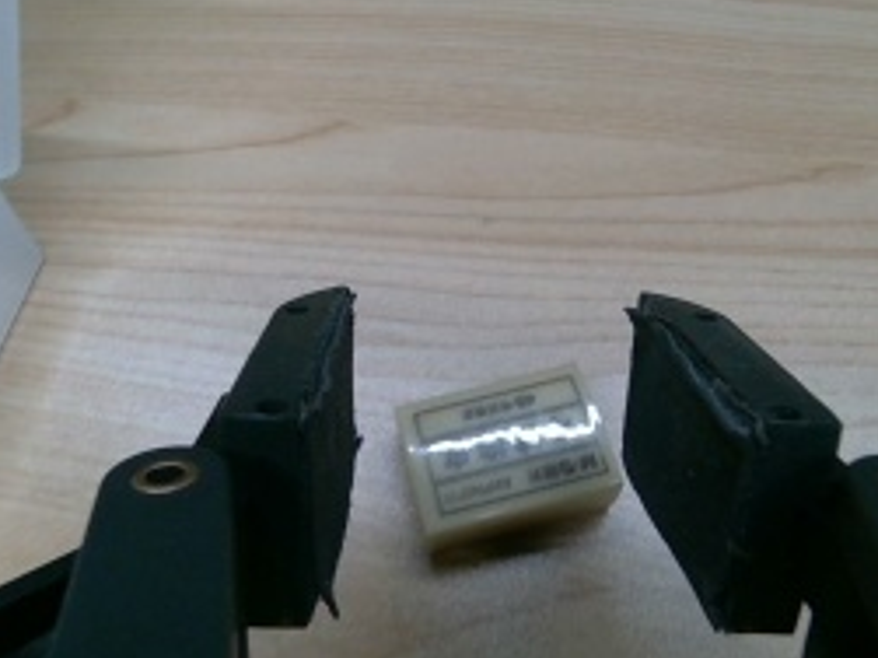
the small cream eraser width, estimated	0.032 m
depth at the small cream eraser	0.122 m
